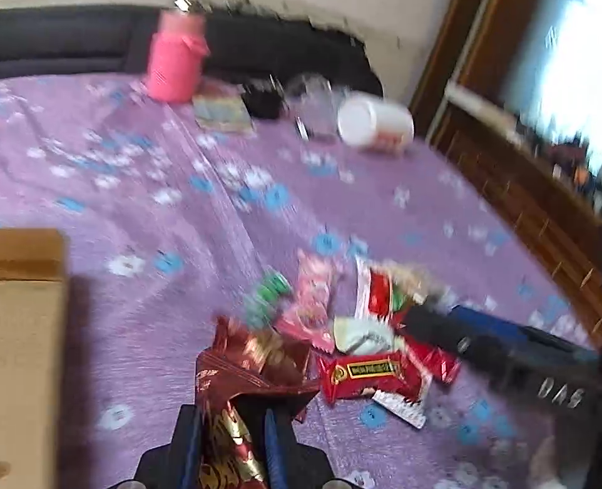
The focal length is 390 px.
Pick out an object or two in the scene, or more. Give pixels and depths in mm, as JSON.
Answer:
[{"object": "dark red snack packet", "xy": [231, 458], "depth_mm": 95}, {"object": "pink bottle", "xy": [174, 57], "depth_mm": 505}]

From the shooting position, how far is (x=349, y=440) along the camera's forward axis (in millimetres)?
205

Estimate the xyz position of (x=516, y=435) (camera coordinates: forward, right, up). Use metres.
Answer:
(0.250, 0.184, -0.141)

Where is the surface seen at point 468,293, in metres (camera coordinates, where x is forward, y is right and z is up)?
(0.386, 0.182, -0.045)

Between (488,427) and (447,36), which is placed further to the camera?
(447,36)

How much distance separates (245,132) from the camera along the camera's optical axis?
1.720 ft

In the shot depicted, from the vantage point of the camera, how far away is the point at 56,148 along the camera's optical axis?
0.36 meters

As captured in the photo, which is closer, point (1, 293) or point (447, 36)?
point (1, 293)

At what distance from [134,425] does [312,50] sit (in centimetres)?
160.4

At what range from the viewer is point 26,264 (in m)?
0.20

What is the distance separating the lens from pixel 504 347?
0.474 ft

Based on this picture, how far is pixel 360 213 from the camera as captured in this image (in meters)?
0.43

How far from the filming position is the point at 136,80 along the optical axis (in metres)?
0.59

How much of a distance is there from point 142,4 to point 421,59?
1.35 metres

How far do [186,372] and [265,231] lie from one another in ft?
0.54

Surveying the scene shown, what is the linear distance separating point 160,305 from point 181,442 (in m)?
0.16

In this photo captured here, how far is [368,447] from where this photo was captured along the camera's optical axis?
205mm

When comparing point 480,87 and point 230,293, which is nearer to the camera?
point 230,293
